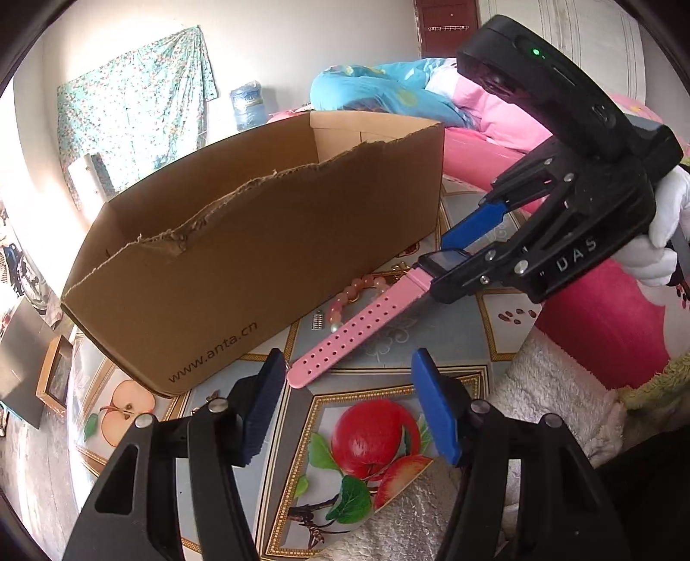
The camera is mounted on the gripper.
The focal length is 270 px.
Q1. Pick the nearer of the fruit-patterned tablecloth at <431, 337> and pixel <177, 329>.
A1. Pixel <177, 329>.

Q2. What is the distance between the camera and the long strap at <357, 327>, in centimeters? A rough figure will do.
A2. 16cm.

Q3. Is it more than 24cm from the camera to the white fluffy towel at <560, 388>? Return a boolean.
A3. False

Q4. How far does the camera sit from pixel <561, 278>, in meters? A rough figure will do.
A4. 0.11m.

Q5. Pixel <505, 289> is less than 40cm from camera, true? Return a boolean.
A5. True

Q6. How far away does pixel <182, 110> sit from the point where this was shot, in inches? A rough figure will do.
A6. 53in.

